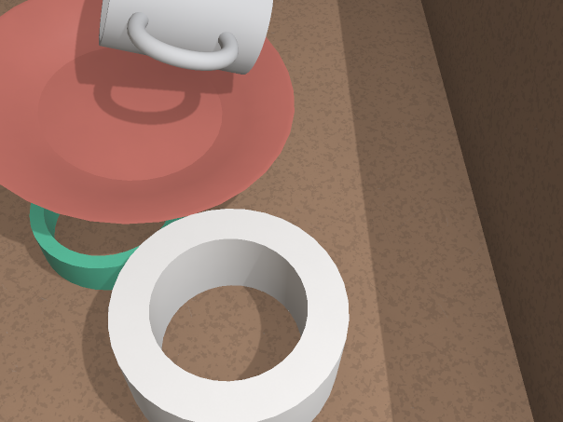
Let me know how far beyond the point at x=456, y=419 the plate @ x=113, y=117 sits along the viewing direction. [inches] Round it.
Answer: 3 inches.
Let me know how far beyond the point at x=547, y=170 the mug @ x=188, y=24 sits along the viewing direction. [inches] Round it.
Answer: 2 inches.
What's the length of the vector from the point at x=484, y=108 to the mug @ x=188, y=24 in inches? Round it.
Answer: 7 inches.
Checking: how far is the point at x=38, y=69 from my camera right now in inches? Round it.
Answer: 15 inches.
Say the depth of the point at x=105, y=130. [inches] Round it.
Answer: 15 inches.
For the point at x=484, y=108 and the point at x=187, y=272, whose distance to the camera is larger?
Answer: The point at x=484, y=108.
